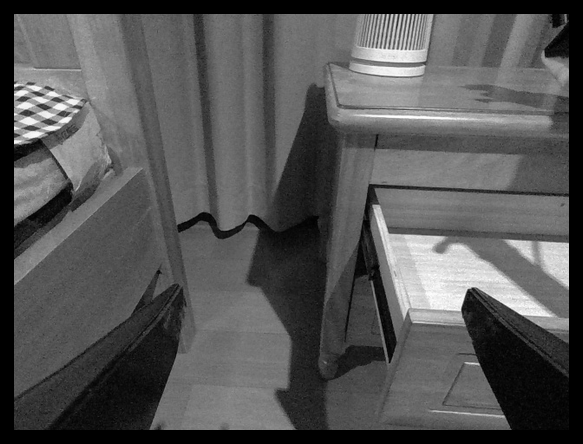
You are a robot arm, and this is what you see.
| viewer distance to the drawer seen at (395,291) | 10.6 inches |
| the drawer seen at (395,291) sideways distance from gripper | Right: 2.9 inches |
